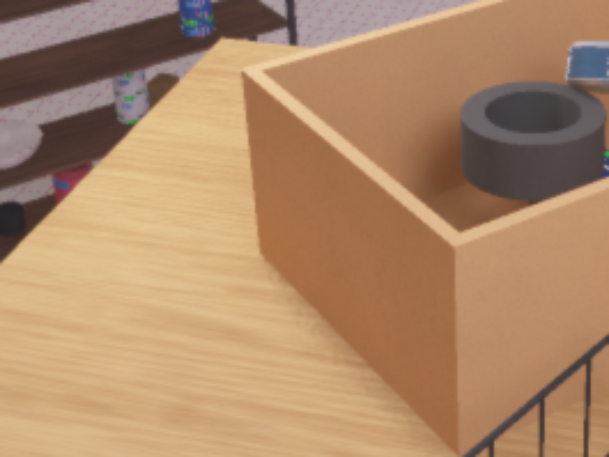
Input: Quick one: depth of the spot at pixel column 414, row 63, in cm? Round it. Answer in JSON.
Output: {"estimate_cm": 117}
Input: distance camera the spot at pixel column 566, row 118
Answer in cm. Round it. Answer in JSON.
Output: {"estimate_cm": 113}
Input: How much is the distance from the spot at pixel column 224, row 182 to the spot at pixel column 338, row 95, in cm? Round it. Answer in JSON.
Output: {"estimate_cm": 19}
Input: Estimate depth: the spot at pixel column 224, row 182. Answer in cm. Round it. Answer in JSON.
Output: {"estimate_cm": 130}
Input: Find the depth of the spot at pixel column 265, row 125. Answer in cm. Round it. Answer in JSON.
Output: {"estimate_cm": 110}
